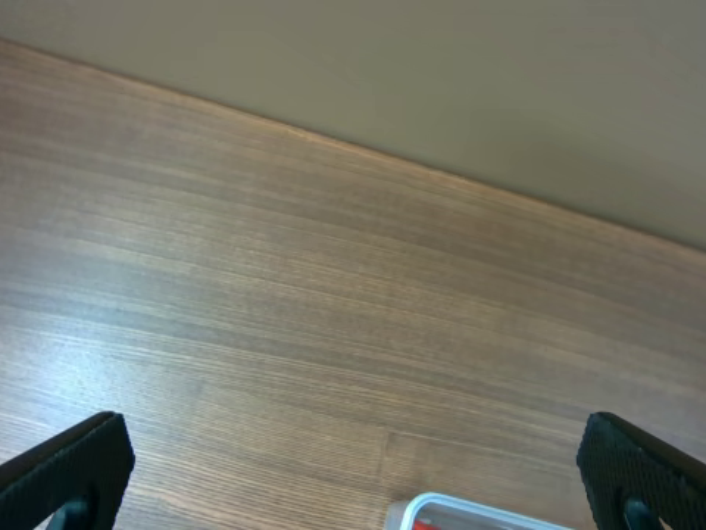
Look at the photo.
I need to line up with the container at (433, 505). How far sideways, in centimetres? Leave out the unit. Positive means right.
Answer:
4.8
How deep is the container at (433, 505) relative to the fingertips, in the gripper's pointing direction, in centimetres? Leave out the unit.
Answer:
14.2
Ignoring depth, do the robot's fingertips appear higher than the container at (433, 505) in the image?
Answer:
yes
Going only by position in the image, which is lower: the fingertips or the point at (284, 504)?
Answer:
the point at (284, 504)
